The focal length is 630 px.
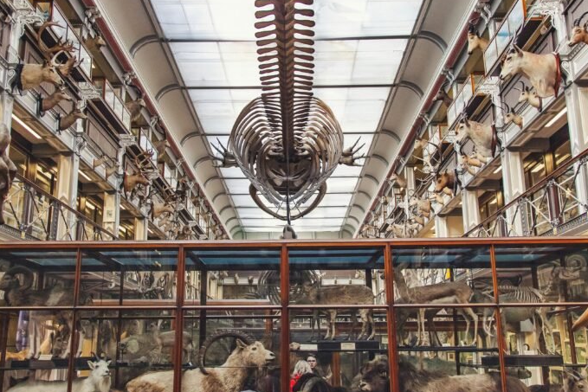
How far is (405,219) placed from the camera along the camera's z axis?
991 inches

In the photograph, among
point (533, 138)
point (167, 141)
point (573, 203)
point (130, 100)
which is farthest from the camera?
point (167, 141)

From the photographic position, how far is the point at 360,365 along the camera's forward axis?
5813mm

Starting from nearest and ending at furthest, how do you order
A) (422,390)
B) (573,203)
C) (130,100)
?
1. (422,390)
2. (573,203)
3. (130,100)

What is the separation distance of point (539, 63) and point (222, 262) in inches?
316

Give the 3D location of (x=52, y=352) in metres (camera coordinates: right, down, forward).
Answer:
(-2.19, 1.42, 5.79)

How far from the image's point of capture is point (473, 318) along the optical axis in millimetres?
5900

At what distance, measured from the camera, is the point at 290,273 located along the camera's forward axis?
5987 millimetres

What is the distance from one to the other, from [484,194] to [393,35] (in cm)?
542

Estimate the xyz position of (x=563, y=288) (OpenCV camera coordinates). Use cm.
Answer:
(252, 87, 600)

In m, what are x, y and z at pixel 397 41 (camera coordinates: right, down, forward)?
(2.99, -4.44, 18.13)

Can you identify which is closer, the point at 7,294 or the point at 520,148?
the point at 7,294

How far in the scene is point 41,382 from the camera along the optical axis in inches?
227

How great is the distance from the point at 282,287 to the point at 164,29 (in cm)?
1334

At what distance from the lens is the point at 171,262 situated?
5975mm

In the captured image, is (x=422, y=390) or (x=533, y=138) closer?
(x=422, y=390)

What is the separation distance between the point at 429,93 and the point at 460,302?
1479 centimetres

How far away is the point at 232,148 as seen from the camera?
10.2 meters

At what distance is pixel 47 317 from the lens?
19.2 feet

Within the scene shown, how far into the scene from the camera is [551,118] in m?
12.7

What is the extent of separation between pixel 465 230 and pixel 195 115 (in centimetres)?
1141

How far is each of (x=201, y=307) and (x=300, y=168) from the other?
4.60 metres

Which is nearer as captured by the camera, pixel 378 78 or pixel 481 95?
pixel 481 95
